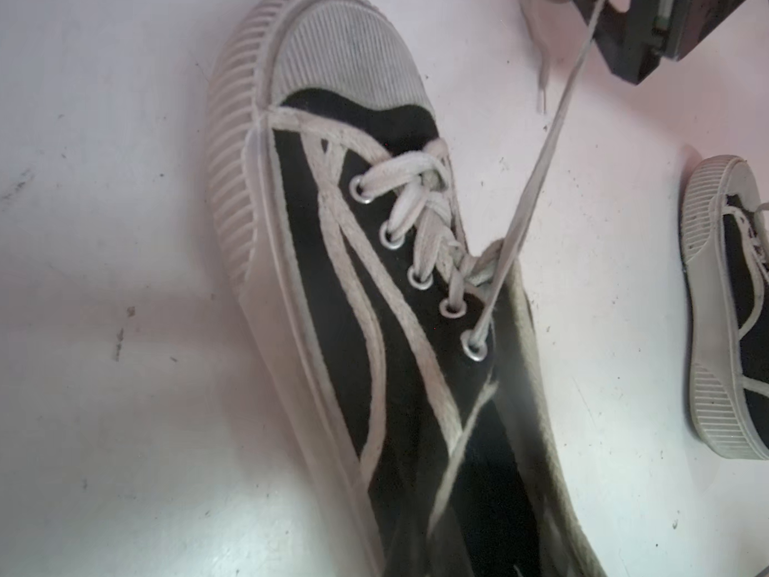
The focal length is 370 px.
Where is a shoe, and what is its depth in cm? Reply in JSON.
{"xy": [760, 311], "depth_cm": 28.0}
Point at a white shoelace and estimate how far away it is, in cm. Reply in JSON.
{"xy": [423, 206], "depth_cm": 11.0}
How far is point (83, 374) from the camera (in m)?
0.12
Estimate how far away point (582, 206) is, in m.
0.27
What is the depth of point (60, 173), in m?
0.12
